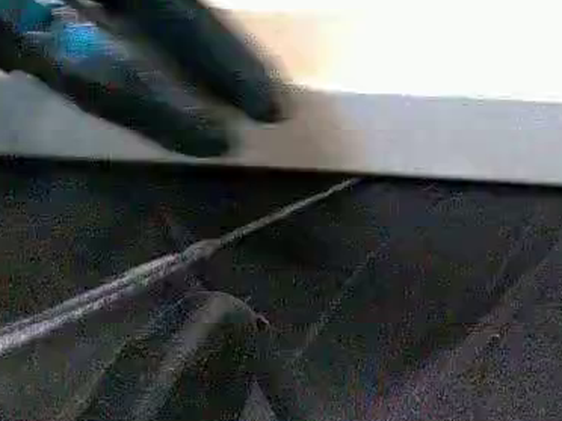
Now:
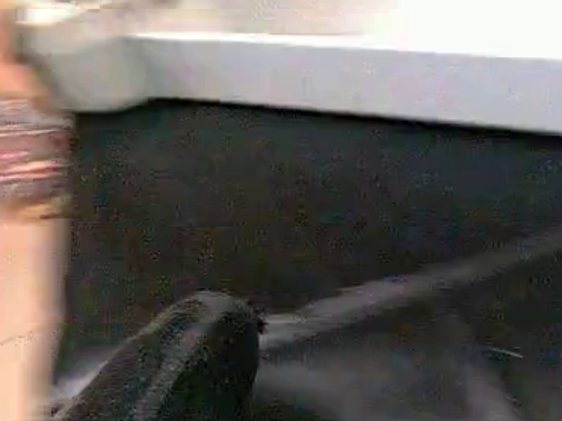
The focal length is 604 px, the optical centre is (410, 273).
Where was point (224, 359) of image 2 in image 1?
on the gripper
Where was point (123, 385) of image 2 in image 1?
on the gripper
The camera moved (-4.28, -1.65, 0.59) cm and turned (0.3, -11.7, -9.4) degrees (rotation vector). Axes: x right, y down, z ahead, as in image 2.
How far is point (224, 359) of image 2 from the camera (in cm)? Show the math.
Same point in image 1: it moves with the camera, so can't triangulate
Estimated depth: about 8.4 cm
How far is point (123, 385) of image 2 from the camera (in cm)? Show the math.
Same point in image 1: it moves with the camera, so can't triangulate
Estimated depth: about 7.0 cm
